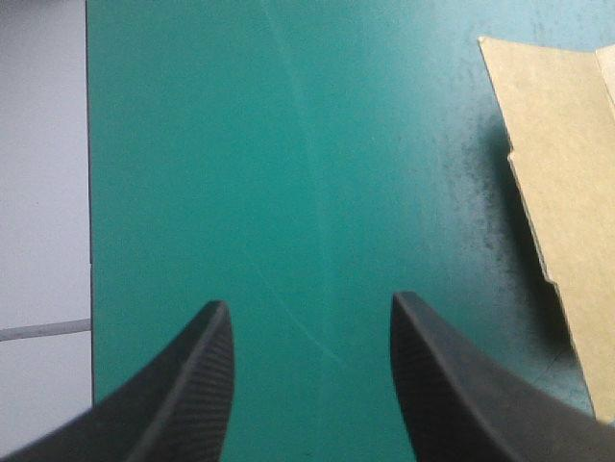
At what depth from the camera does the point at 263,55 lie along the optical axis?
1.216ft

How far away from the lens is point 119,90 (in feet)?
1.368

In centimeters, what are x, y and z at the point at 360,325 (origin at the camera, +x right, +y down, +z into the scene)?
(3.7, 7.8, 31.2)

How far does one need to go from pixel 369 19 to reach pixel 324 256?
0.569 ft

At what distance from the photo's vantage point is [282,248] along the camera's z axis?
339 millimetres

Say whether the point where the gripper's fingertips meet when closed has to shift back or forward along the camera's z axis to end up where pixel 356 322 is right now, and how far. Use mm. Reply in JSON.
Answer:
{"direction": "forward", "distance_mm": 193}

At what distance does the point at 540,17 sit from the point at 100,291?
14.84 inches

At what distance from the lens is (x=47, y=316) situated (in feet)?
1.324

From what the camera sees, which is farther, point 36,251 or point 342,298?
point 36,251

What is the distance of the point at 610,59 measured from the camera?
0.921 ft

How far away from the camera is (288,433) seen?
318 millimetres

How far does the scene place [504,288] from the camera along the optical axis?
28.6 centimetres

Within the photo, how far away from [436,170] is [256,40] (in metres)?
0.176

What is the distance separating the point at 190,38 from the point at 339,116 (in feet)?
0.503

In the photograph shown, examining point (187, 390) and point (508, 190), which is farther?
point (508, 190)

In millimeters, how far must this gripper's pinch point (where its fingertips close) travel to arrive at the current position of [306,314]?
210

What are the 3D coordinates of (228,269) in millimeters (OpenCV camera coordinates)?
(-56, 47, 352)

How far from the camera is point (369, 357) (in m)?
0.307

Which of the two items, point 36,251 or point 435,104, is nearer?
point 435,104

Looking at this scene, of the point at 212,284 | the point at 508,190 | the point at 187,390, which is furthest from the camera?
the point at 212,284

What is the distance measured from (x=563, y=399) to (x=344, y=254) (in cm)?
15.0

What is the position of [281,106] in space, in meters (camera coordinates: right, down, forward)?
(-0.017, -0.076, 0.358)

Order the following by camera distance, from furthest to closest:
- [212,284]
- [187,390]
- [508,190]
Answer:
[212,284] → [508,190] → [187,390]

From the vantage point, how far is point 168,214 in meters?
0.378

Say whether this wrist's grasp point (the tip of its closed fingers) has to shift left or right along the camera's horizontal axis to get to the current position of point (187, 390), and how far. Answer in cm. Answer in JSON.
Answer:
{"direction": "left", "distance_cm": 2.2}

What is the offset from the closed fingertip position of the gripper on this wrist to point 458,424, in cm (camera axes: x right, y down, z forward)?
(2.2, 0.1, -4.8)
